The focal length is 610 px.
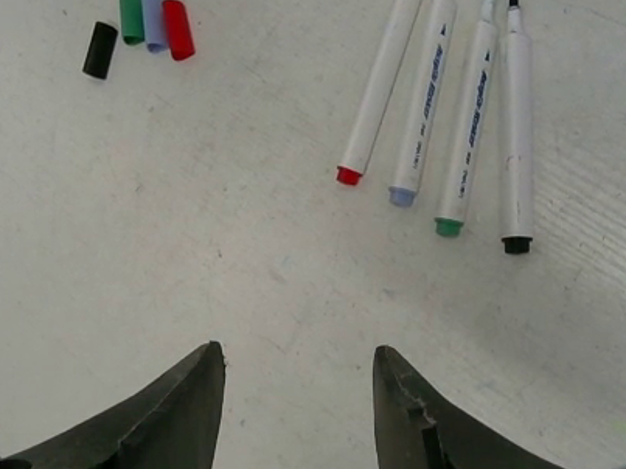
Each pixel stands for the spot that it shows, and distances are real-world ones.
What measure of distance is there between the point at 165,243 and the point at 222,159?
5.8cm

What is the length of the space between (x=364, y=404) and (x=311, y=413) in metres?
0.03

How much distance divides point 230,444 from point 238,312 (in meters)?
0.07

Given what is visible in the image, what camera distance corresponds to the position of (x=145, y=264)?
13.69 inches

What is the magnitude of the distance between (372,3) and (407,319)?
0.15 metres

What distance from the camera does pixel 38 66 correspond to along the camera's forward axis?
0.40 metres

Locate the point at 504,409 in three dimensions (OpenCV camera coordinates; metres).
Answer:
(0.084, 0.077, 0.260)

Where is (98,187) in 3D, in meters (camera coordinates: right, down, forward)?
(-0.127, -0.028, 0.366)

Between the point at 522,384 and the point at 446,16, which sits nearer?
the point at 522,384

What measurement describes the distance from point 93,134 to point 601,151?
0.911 ft

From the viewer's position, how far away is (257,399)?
1.020 ft

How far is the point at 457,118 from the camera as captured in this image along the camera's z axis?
27.1 centimetres

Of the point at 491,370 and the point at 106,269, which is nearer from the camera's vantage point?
the point at 491,370

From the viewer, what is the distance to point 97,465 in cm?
7.5

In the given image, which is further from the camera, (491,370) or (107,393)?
(107,393)

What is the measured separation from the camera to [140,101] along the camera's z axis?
0.36 m

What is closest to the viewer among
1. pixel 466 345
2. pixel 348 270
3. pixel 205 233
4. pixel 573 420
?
pixel 573 420

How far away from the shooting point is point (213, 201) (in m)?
0.33

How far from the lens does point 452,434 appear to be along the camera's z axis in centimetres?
9.0

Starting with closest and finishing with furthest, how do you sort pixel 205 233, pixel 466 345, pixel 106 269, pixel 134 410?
pixel 134 410
pixel 466 345
pixel 205 233
pixel 106 269

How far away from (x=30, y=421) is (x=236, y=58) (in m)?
0.26

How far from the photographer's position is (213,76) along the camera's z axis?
1.109 feet

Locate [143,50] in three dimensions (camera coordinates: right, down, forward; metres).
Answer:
(-0.097, -0.104, 0.359)
